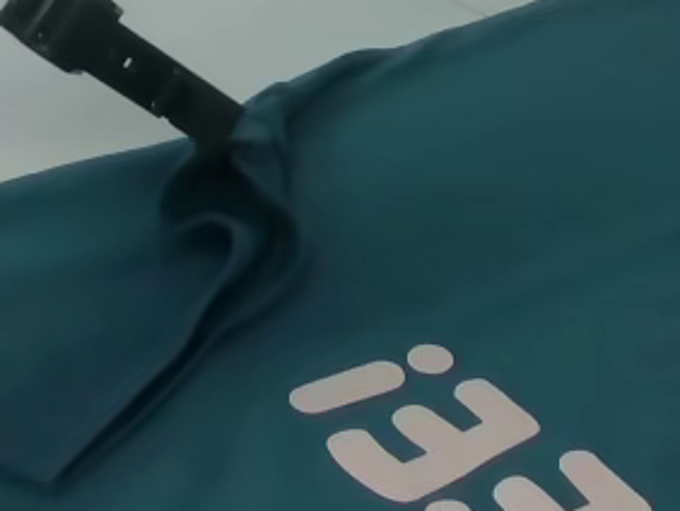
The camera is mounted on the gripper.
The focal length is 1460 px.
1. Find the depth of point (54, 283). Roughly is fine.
0.49 metres.
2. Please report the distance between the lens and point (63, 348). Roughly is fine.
0.46 metres.
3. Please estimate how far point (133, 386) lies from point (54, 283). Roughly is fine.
0.07 metres.
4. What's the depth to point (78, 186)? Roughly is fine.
0.54 metres.
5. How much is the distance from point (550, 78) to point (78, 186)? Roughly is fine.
0.20 metres.
